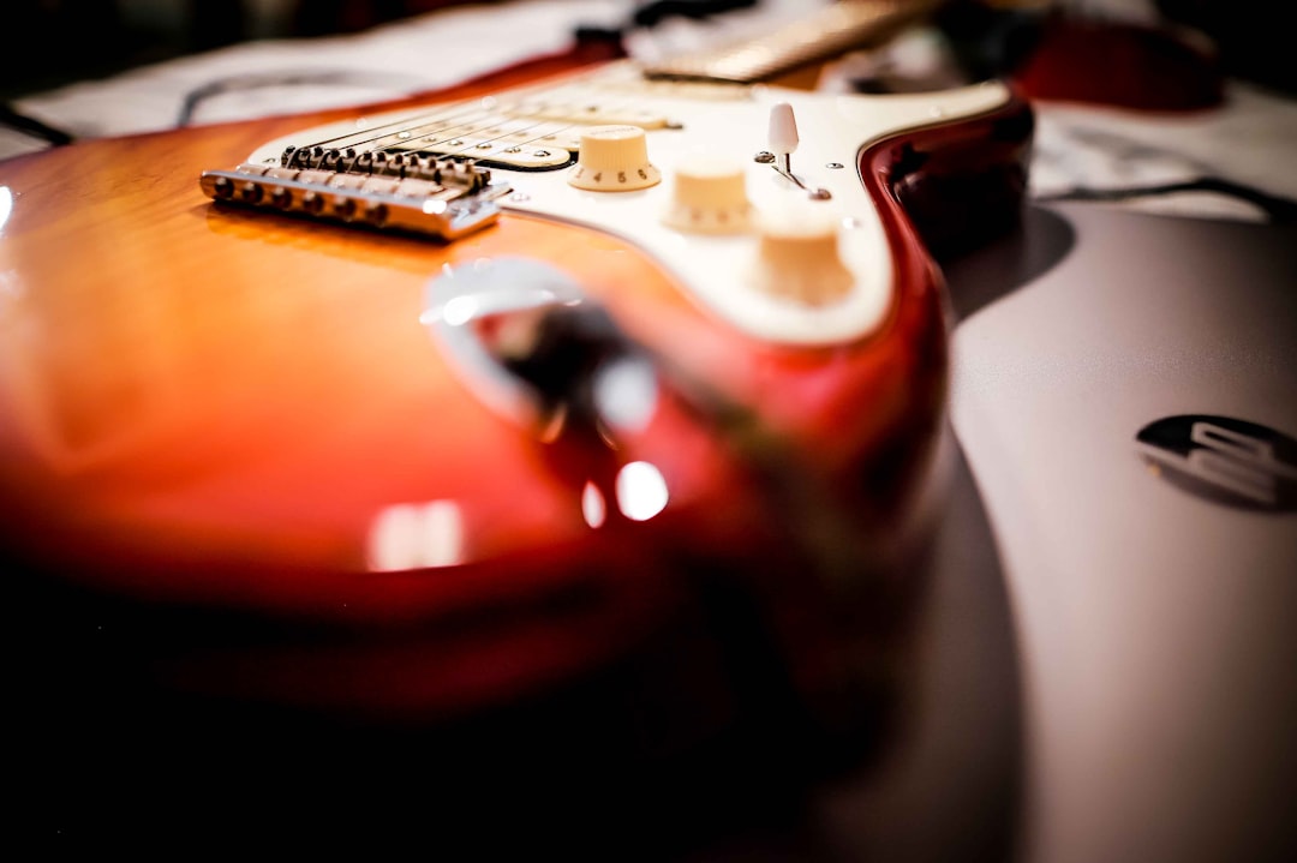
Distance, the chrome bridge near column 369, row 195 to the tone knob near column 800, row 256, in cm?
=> Looks like 11.4 centimeters.
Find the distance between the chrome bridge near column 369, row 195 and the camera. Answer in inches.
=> 10.1 inches.
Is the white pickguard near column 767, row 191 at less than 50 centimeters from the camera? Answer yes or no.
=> yes
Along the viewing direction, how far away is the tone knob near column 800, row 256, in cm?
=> I'd estimate 21.3 centimeters.
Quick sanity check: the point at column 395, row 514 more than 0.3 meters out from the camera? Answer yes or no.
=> no
